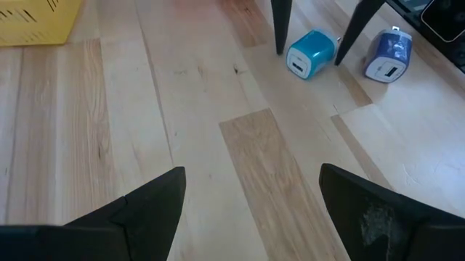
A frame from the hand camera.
the light-blue-and-white plastic power adapter seen at (312, 51) relative to the jaws, all three axes please 5.5 centimetres right / 5.3 centimetres up / 11.1 centimetres forward.
